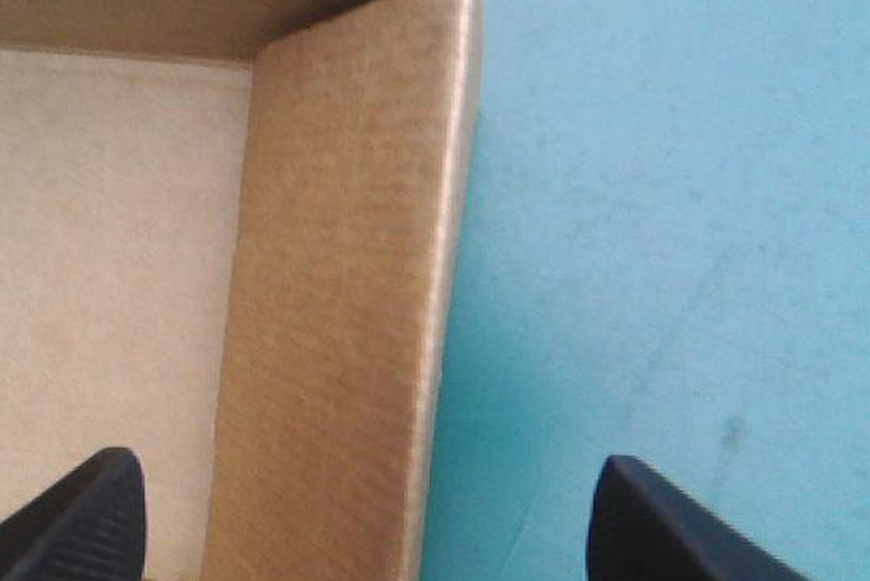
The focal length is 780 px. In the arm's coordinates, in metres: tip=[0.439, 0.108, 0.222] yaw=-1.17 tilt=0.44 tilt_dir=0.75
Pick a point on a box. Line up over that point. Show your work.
Box: at (158, 193)
Spot straight below the gripper: (428, 420)
Gap right in the picture ≈ -0.093 m
Gap up in the picture ≈ 0.075 m
Picture right, in the arm's axes = (cos(yaw), sin(yaw)) = (cos(-1.17), sin(-1.17)) = (0.390, -0.921)
Picture up, in the arm's axes = (-sin(yaw), cos(yaw)) = (0.921, 0.390)
Move = gap right * picture right + gap up * picture up = -0.093 * (0.390, -0.921) + 0.075 * (0.921, 0.390) = (0.033, 0.115) m
Target = tip + move = (0.439, 0.108) + (0.033, 0.115) = (0.472, 0.223) m
Length of the move = sqrt(0.033^2 + 0.115^2) = 0.120 m
Lined up already (within 0.02 m)? 0.120 >= 0.02, so no
